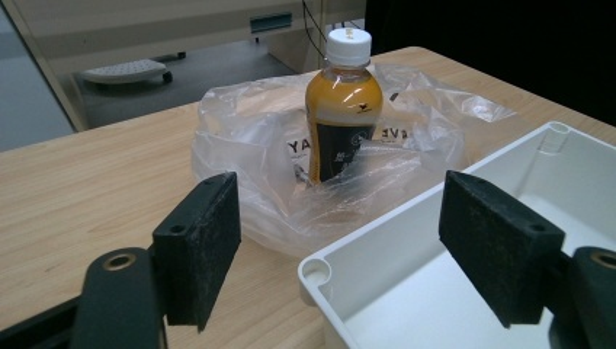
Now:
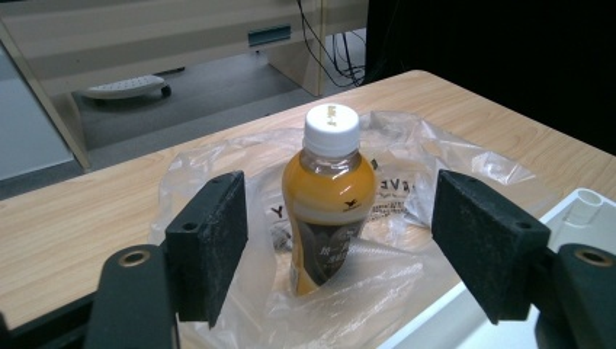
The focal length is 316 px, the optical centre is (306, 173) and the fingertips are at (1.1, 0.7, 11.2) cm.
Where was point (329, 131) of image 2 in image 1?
[348, 42]
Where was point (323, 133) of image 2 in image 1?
[343, 43]
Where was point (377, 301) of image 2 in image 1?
[383, 184]
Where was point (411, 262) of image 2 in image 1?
[411, 156]
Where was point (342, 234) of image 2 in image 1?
[354, 139]
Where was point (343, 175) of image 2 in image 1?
[357, 83]
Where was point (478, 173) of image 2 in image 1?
[467, 113]
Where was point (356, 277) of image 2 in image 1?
[364, 169]
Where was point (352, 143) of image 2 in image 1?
[365, 55]
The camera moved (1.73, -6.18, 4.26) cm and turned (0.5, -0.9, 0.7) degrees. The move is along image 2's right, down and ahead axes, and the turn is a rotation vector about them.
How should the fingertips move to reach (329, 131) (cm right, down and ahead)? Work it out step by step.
In image 1: (348, 42)
Lens distortion: small
Without the rotation = (348, 42) rotated by (-0.5, 0.9, -0.7) degrees = (351, 44)
Parallax in y = 44 - 131 = -87 px
Pixels from centre = 44 - 173 = -129 px
Depth = (focal length * move down - pixels from centre * move ahead) / parallax = (316 * (-6.18) - (-129) * 4.26) / (-87) = (-1952.88 - (-549.54)) / (-87) = -1403.34 / (-87) = 16.1 cm
Right of the camera = (x - centre x) * depth / focal length = (329 - 306) * 16.1 / 316 = 1.2 cm
Down from the camera = (y - centre y) * depth / focal length = (131 - 173) * 16.1 / 316 = -2.1 cm
From the fingertips = (right, down, depth) - fingertips = (1.2, -2.1, 16.1) - (1.1, 0.7, 11.2) = (0.1, -2.8, 4.9) cm
Is that point where the fingertips would close? no
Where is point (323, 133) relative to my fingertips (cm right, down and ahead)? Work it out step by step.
In image 1: (343, 43)
Lens distortion: small
Without the rotation = (343, 43) rotated by (-0.5, 0.9, -0.7) degrees = (346, 45)
Parallax in y = 45 - 133 = -88 px
Pixels from centre = 45 - 173 = -128 px
Depth = (focal length * move down - pixels from centre * move ahead) / parallax = (316 * (-6.18) - (-128) * 4.26) / (-88) = (-1952.88 - (-545.28)) / (-88) = -1407.6 / (-88) = 16.0 cm
Right of the camera = (x - centre x) * depth / focal length = (323 - 306) * 16.0 / 316 = 0.9 cm
Down from the camera = (y - centre y) * depth / focal length = (133 - 173) * 16.0 / 316 = -2.0 cm
From the fingertips = (right, down, depth) - fingertips = (0.9, -2.0, 16.0) - (1.1, 0.7, 11.2) = (-0.2, -2.7, 4.8) cm
Is that point where the fingertips would close? no
